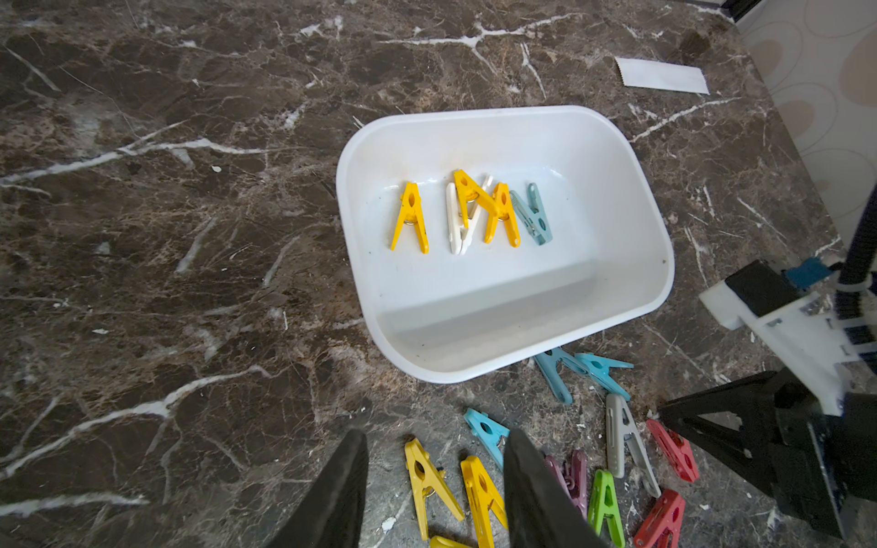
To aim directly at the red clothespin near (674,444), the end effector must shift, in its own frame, down.
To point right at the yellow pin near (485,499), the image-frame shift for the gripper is down.
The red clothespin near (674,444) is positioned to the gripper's right.
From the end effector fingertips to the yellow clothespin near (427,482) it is 13.3 centimetres.
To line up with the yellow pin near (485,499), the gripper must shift right.
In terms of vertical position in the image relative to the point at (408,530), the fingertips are further up.
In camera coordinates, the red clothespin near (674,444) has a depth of 26.2 centimetres.
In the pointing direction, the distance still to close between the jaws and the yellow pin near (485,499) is 5.9 centimetres.
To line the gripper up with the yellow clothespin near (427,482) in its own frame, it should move 0.4 centimetres left and 11.8 centimetres down.
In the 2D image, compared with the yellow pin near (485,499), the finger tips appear higher.
